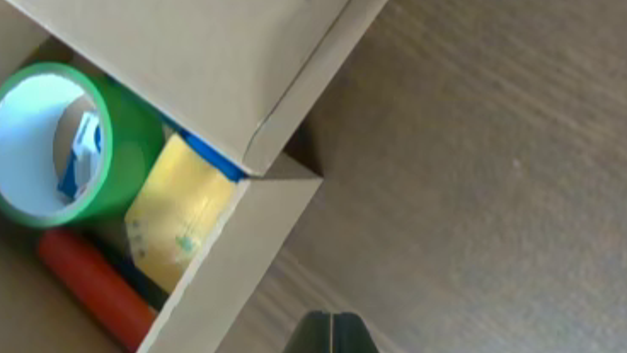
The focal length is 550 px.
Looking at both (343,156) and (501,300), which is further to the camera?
(343,156)

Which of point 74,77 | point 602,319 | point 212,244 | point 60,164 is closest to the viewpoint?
point 212,244

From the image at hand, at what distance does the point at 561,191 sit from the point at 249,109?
0.163m

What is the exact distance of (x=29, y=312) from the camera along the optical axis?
0.293 metres

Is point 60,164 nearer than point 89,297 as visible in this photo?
No

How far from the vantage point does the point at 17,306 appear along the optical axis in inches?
11.46

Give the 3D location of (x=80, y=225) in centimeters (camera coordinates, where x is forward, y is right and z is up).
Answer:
(34.5, -14.1, -2.9)

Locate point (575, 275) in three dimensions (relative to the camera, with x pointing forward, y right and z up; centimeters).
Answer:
(27.3, 13.0, -4.9)

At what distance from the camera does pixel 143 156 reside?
0.316m

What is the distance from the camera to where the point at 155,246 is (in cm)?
32.8

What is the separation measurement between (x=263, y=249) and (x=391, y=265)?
6.9cm

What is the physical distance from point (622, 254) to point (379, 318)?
0.127 m

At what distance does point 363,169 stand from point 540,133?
9.4 centimetres

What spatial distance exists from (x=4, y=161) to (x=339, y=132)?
7.71 inches

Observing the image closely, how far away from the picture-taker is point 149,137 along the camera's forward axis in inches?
12.52

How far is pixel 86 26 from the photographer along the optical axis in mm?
241

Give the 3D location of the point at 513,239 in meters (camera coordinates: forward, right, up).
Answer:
(0.282, 0.103, -0.032)

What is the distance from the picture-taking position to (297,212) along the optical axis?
307 millimetres

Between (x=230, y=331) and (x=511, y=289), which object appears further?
(x=230, y=331)

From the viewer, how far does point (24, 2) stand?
24.9 cm

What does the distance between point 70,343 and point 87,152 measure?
11.1cm

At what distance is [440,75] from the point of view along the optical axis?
11.49 inches

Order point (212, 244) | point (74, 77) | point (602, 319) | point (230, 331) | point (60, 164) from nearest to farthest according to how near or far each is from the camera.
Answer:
point (212, 244), point (602, 319), point (74, 77), point (230, 331), point (60, 164)
